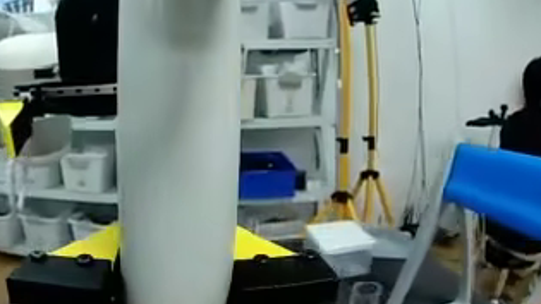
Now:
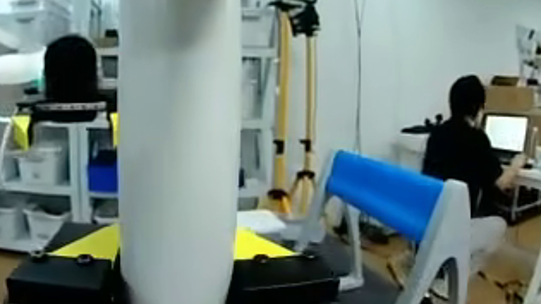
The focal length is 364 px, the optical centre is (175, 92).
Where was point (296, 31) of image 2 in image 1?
[353, 20]
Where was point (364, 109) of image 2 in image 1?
[426, 101]
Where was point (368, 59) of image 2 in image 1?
[427, 48]
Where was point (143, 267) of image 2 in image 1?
on the gripper
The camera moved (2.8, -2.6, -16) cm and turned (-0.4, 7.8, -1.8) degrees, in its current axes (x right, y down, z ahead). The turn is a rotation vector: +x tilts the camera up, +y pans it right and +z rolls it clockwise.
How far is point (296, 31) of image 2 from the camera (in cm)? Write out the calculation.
Match in image 1: (353, 20)
Lens distortion: too large to triangulate
Depth by eye: about 230.4 cm
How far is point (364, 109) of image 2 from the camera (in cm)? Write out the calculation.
Match in image 1: (426, 101)
Lens distortion: too large to triangulate
Depth by eye: about 264.1 cm
